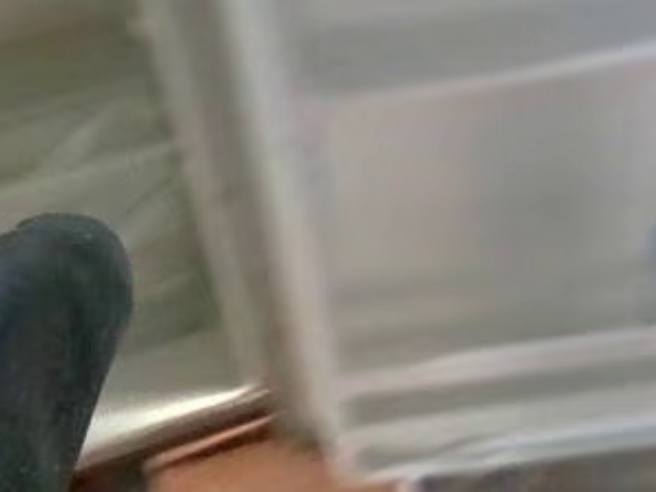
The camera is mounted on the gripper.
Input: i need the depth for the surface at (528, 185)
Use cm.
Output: 55.7 cm
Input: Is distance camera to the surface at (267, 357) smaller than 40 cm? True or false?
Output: false
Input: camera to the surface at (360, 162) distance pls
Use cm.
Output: 52.6 cm
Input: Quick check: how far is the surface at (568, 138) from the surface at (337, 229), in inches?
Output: 5.9 in
